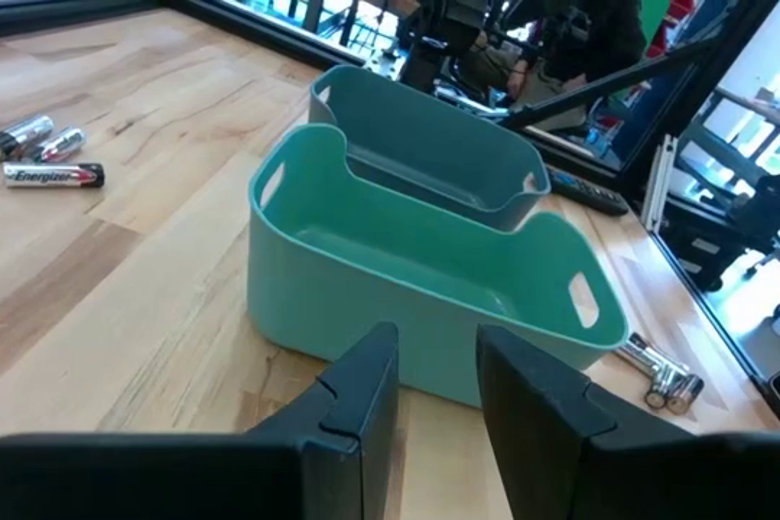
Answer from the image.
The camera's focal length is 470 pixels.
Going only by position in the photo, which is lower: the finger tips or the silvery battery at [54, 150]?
The finger tips.

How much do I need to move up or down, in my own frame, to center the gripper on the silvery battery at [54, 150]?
Up 2.6 cm.

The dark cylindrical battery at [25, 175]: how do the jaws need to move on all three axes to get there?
Left 22.1 cm / up 1.5 cm / forward 16.7 cm.

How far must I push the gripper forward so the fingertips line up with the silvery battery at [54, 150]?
Approximately 19.2 cm.

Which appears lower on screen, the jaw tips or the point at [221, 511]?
The point at [221, 511].

